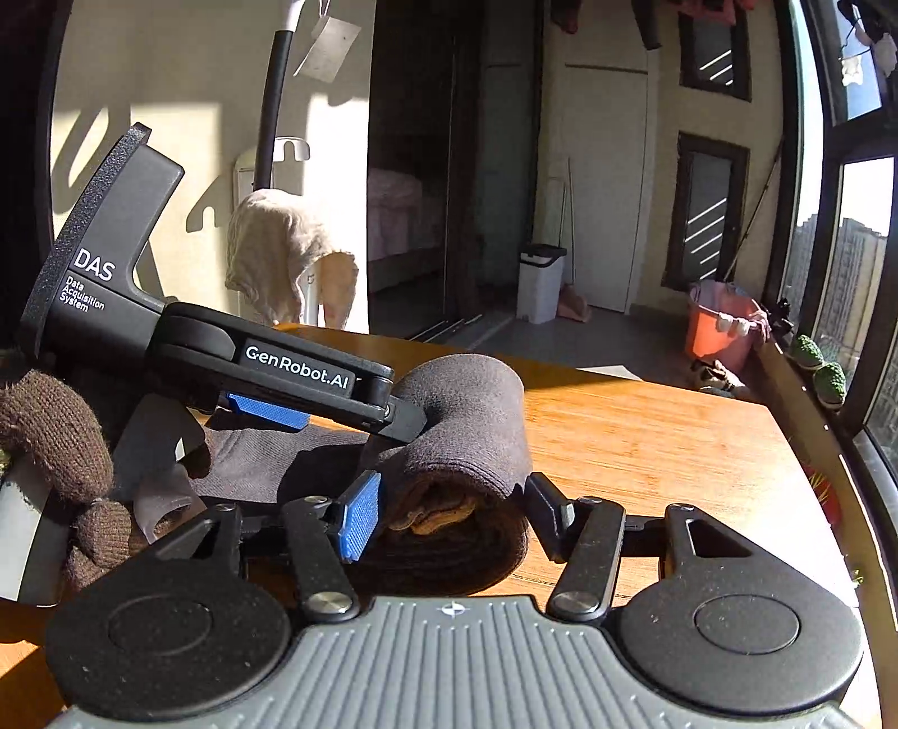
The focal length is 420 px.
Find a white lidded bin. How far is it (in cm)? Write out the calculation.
Pixel: (540, 284)
Edges: (532, 323), (544, 244)
Apparent size = sqrt((544 - 532)^2 + (323 - 244)^2) = 80 px
Actual size ≈ 41.5 cm
Depth = focal length * actual size / apparent size = 420 * 41.5 / 80 = 217.9 cm
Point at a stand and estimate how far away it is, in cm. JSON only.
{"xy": [271, 112], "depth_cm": 48.0}
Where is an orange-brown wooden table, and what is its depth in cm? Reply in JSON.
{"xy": [646, 443], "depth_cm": 30.6}
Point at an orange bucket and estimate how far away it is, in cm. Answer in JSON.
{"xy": [722, 331], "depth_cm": 162.2}
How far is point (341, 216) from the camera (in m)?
0.915
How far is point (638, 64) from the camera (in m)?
1.721
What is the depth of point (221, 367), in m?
0.113
